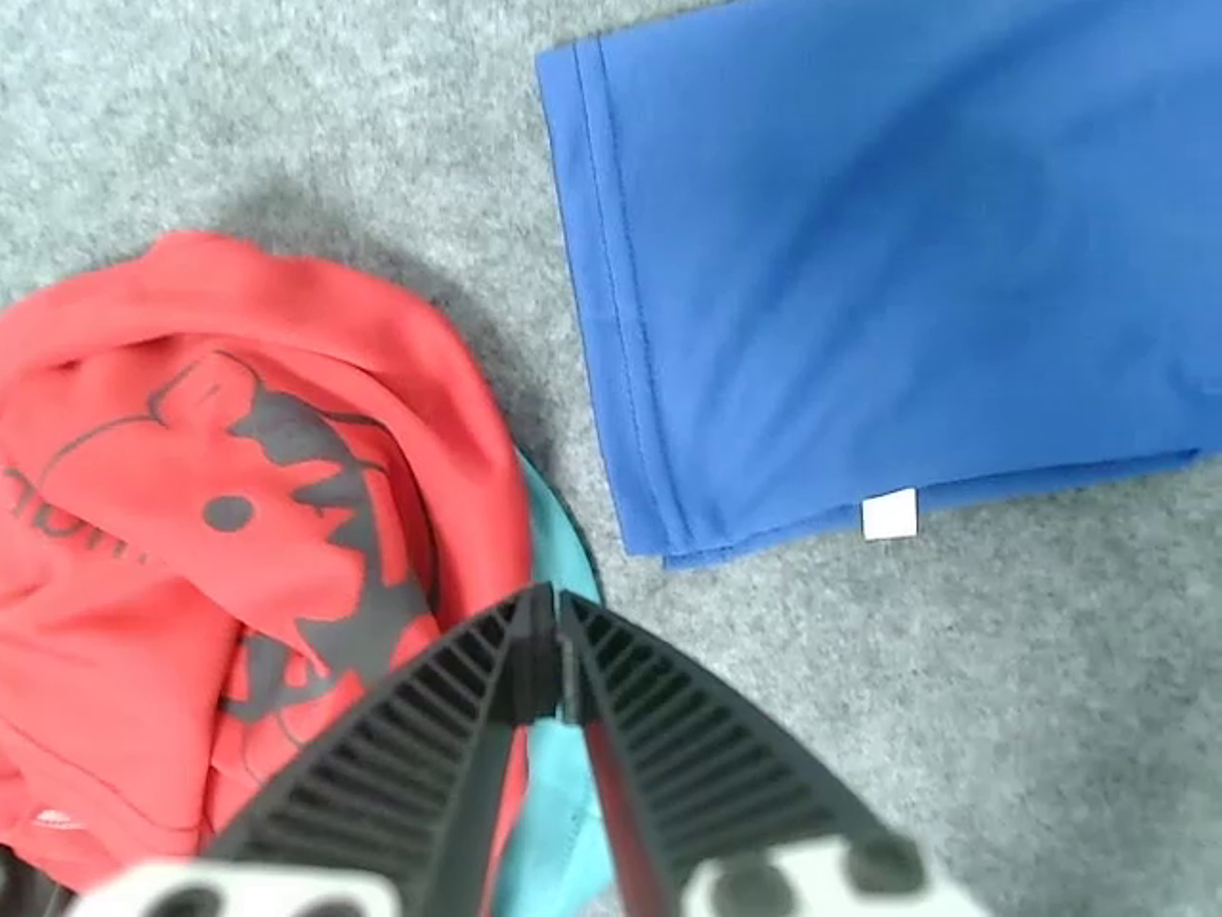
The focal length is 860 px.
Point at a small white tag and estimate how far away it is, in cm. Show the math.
Location: (888, 514)
Opposite edges: (861, 517), (917, 512)
Span in the image = √((917 − 861)² + (517 − 512)²) = 56 px
Physical span ≈ 1.5 cm
Depth = focal length × physical span / span in the image = 860 × 1.5 / 56 = 23.0 cm
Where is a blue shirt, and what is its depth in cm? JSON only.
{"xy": [917, 249], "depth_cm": 23.5}
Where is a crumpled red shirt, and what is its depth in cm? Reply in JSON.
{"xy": [191, 497], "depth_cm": 19.7}
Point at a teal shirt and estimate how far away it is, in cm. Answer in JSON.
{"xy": [550, 539], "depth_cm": 25.3}
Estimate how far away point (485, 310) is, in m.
0.255
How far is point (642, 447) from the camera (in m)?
0.252
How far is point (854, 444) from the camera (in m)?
0.244
